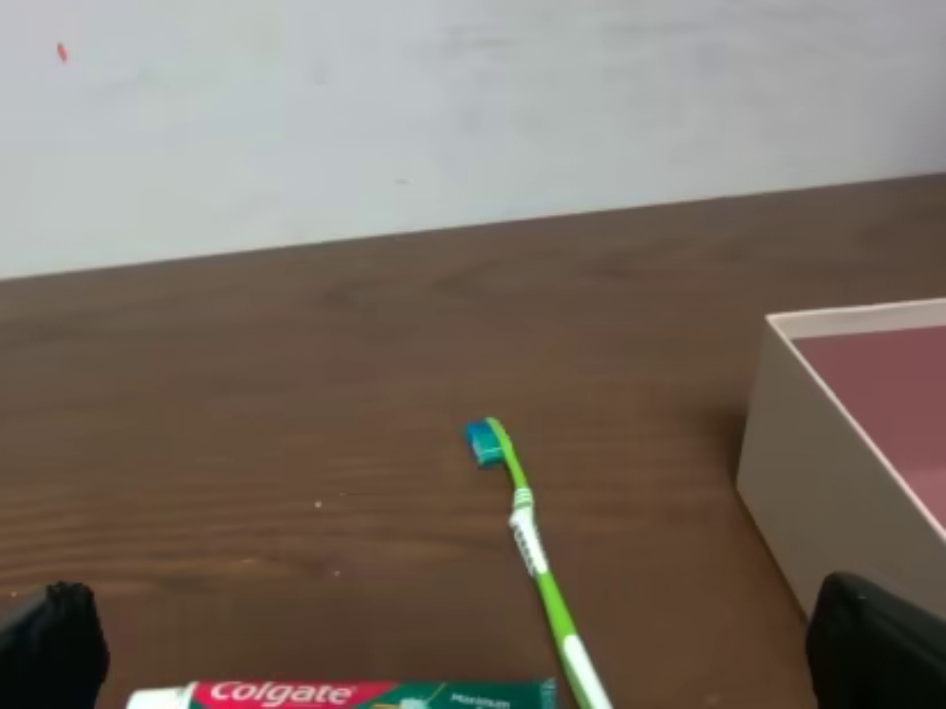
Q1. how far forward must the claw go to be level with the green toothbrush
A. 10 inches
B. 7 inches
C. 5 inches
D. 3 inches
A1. A

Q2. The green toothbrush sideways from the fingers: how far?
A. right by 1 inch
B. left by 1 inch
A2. A

